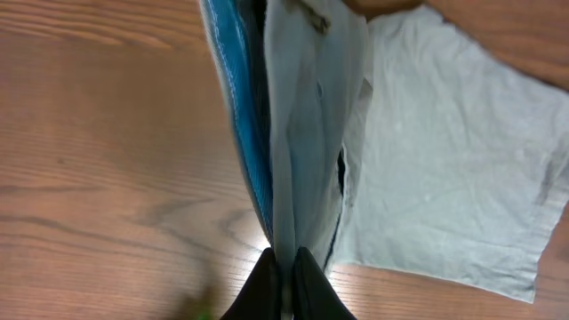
The point at (6, 77) is at a depth of 0.355 meters.
The real-world distance between the point at (484, 91) and the point at (6, 77) is approximately 0.588 meters.
Checking the point at (290, 268) against the point at (484, 91), the one with less depth is the point at (290, 268).
As the crow flies, the point at (172, 253) to the point at (160, 261) is 0.020 meters.
The real-world distance between the point at (290, 268) and the point at (46, 116) is approximately 0.417 meters.
The distance between the lens and the point at (46, 116) is 0.360 meters.
